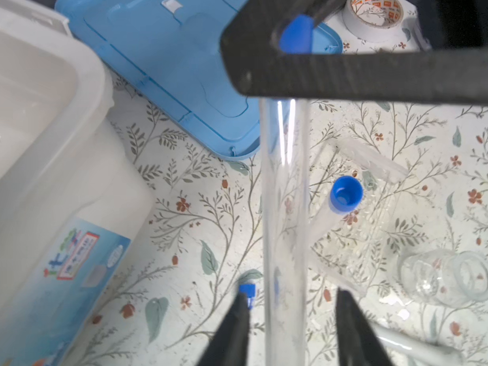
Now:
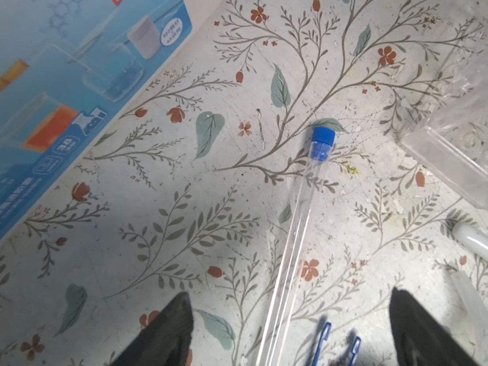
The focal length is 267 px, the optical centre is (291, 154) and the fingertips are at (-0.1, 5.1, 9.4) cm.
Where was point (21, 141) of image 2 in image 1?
out of view
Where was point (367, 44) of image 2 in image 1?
[267, 201]
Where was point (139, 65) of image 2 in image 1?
[92, 293]
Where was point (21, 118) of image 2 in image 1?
out of view
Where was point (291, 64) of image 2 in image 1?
[214, 236]
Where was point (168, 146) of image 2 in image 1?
[124, 341]
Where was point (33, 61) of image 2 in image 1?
[16, 353]
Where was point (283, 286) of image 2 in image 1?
out of view
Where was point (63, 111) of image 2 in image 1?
[35, 365]
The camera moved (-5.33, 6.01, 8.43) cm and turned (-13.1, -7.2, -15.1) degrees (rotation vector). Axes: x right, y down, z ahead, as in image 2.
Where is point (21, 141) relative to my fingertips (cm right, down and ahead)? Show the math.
In image 1: out of view, so can't triangulate
Depth by eye: about 12.3 cm
Right of the camera = (x - centre x) * depth / focal length = (21 - 291) * 12.3 / 267 = -12.4 cm
Down from the camera = (y - centre y) * depth / focal length = (141 - 154) * 12.3 / 267 = -0.6 cm
Offset = (right, down, depth) - fingertips = (-12.4, -0.6, 12.3) - (-0.1, 5.1, 9.4) = (-12.3, -5.7, 2.9) cm
Between the fingers? no
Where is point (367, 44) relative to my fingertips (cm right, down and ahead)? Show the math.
In image 1: (267, 201)
Lens distortion: small, but non-square pixels can throw off triangulation
Depth by eye: about 21.3 cm
Right of the camera: about 6.1 cm
Down from the camera: about -8.2 cm
Offset = (right, down, depth) - fingertips = (6.1, -8.2, 21.3) - (-0.1, 5.1, 9.4) = (6.2, -13.3, 11.9) cm
Between the fingers? no
